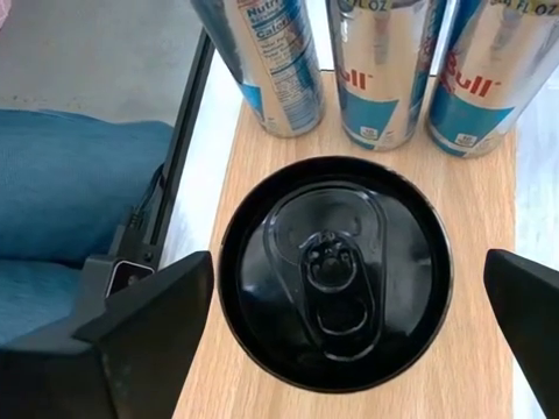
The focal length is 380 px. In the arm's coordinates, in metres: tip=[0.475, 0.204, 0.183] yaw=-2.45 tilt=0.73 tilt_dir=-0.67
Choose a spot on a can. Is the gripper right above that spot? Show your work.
Can: pixel (512, 36)
Going straight down, the gripper lands at: (377, 319)
Gap right in the picture ≈ 0.062 m
Gap up in the picture ≈ 0.090 m
Picture right, in the arm's axes = (cos(yaw), sin(yaw)) = (cos(-2.45), sin(-2.45)) = (-0.770, -0.638)
Picture up, in the arm's axes = (-sin(yaw), cos(yaw)) = (0.638, -0.770)
Move = gap right × picture right + gap up × picture up = 0.062 × (-0.770, -0.638) + 0.090 × (0.638, -0.770) = (0.010, -0.109) m
Goal = tip + move = (0.475, 0.204) + (0.010, -0.109) = (0.485, 0.095) m
Distance to move = √(0.010² + (-0.109)²) = 0.109 m
Lined up (within 0.02 m)? 0.109 ≥ 0.02, so no
